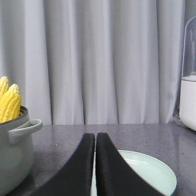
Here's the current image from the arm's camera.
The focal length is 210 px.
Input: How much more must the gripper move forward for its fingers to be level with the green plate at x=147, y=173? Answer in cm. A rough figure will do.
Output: 23 centimetres
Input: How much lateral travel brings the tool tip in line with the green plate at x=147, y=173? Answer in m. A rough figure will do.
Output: right: 0.10 metres
